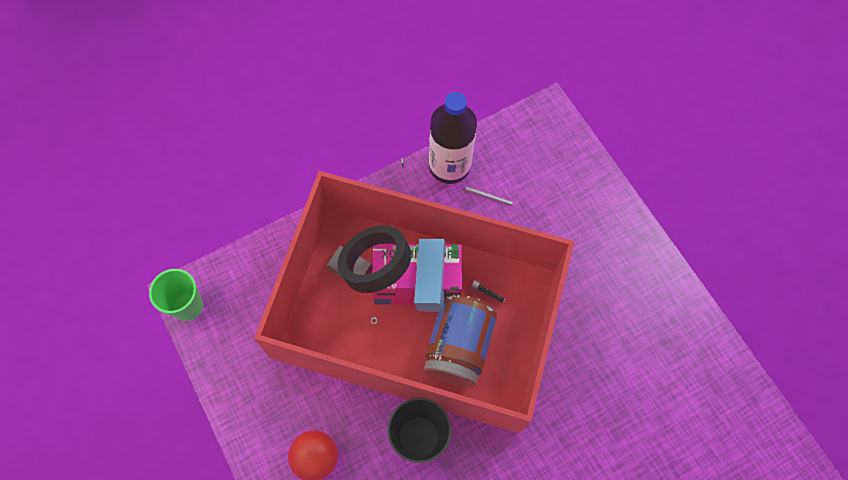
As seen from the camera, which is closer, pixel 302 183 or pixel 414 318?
pixel 414 318

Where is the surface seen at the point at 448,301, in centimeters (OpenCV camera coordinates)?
(3.5, 8.8, 109.7)

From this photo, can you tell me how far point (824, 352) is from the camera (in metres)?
1.860

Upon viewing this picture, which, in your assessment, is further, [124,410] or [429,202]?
[124,410]

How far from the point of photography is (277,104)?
2093mm

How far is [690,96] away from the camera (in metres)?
2.116

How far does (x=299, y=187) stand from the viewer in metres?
2.004

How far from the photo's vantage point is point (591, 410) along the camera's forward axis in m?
1.115

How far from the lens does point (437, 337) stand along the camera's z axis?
1.078 m

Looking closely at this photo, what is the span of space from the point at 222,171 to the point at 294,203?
21.4cm

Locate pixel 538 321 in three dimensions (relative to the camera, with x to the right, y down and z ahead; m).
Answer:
(0.172, 0.123, 1.159)

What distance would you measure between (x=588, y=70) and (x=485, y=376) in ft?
4.169

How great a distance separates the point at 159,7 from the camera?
2204 millimetres

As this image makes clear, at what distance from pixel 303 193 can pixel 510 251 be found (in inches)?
37.43

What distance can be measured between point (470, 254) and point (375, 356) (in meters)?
0.216

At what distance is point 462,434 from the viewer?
110.1 cm

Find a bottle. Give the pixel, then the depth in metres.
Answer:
(452, 139), 1.112 metres

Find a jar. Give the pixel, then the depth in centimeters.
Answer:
(460,341), 106.2 centimeters

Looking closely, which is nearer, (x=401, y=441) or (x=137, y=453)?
(x=401, y=441)
